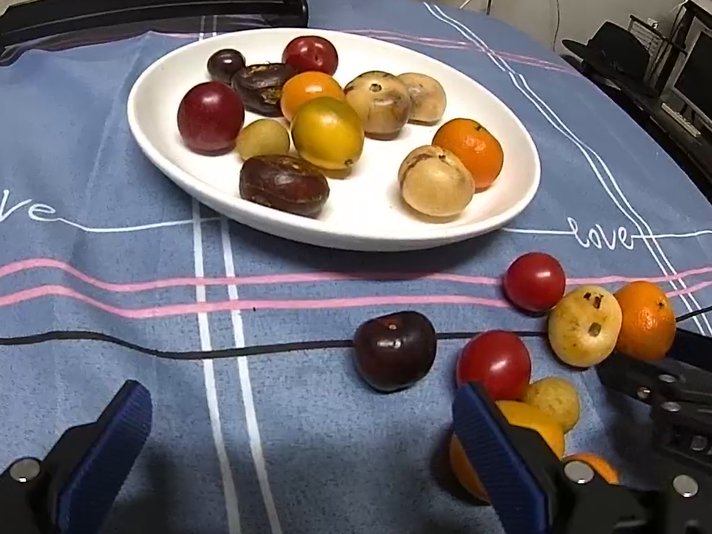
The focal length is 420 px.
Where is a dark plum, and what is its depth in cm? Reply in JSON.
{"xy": [393, 348], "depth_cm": 14.4}
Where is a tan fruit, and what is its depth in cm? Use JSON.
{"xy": [585, 324], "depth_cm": 15.5}
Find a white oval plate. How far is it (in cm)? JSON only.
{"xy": [506, 207], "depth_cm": 19.2}
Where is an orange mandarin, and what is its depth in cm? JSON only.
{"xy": [644, 319], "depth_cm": 15.4}
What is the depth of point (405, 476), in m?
0.134
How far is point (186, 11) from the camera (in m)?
0.345
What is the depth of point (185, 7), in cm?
34.1
